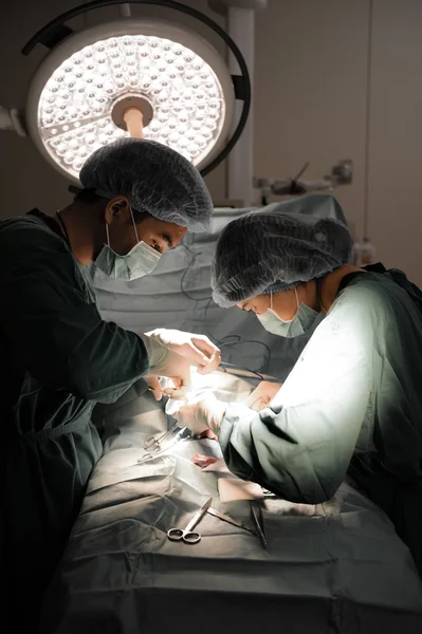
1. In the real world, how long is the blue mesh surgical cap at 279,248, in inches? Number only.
10.9
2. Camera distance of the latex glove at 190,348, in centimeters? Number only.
189.0
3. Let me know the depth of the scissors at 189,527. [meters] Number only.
1.451
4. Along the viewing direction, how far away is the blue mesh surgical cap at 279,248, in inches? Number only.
65.0
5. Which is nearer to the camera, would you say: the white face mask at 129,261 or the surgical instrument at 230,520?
surgical instrument
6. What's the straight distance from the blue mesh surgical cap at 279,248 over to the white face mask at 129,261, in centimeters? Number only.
29.7
